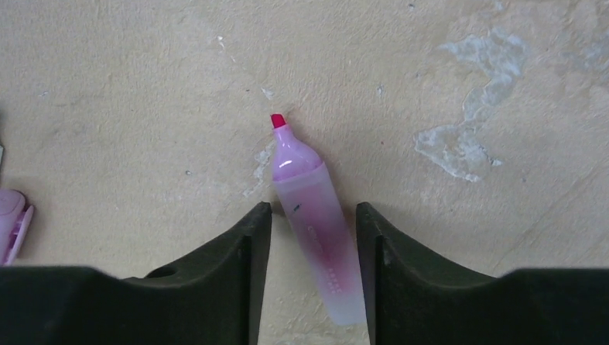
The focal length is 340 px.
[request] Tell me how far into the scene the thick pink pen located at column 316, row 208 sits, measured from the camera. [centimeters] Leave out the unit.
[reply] 14.1
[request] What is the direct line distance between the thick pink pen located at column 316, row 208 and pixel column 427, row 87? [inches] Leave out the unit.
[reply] 2.6
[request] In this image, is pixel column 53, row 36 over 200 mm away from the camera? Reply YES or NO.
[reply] NO.
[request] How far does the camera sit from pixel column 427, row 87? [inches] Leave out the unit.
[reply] 5.1
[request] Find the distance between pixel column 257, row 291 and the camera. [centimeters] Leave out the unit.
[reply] 11.6
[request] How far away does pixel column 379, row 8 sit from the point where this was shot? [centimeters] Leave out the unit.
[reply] 12.4
